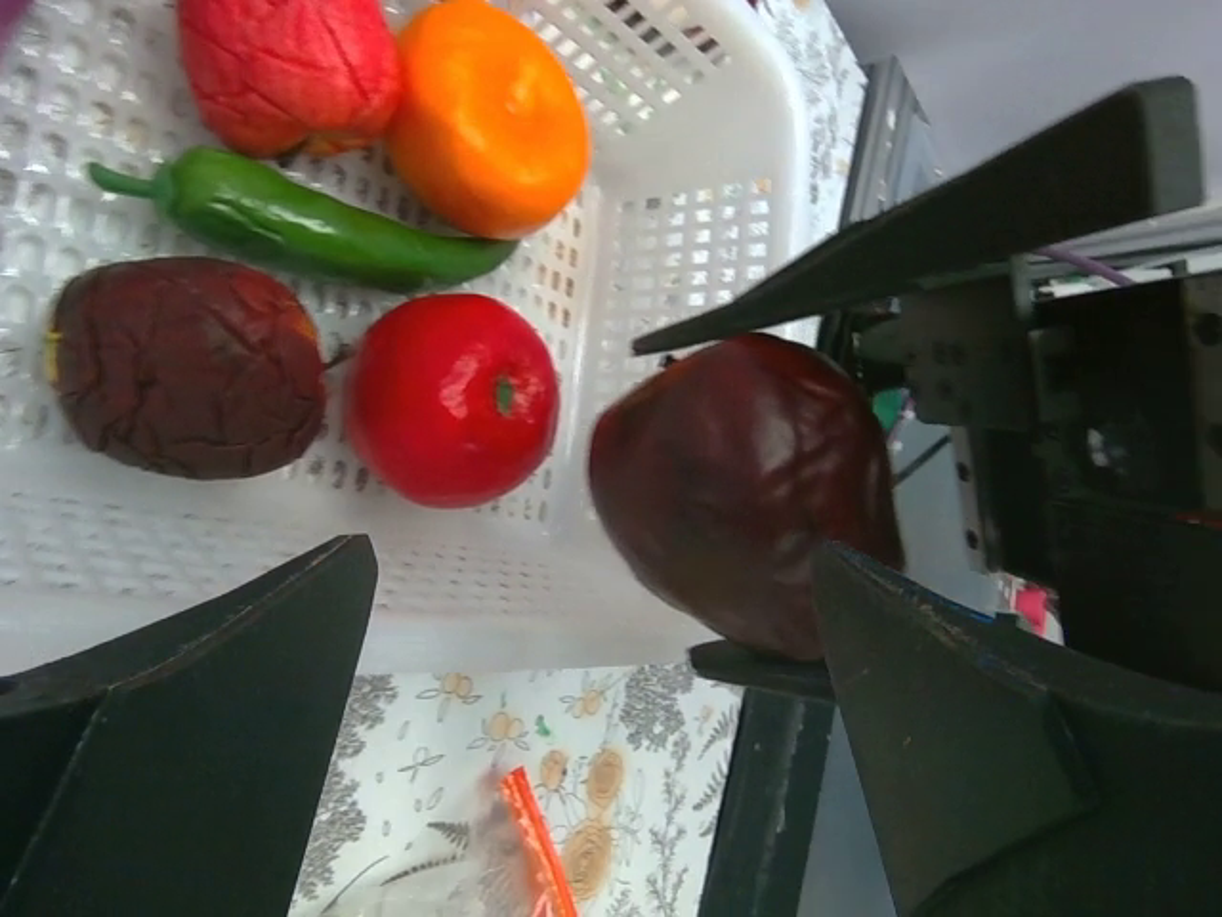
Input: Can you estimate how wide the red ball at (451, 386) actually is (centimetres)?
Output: Roughly 7.3 cm
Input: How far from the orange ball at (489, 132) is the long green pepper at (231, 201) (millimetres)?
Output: Roughly 91 mm
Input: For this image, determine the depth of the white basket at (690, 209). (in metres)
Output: Roughly 0.361 m
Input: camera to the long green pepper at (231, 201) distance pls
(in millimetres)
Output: Roughly 224 mm
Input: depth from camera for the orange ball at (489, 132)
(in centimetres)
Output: Roughly 26.5 cm
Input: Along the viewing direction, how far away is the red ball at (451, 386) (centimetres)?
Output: Roughly 24.2 cm
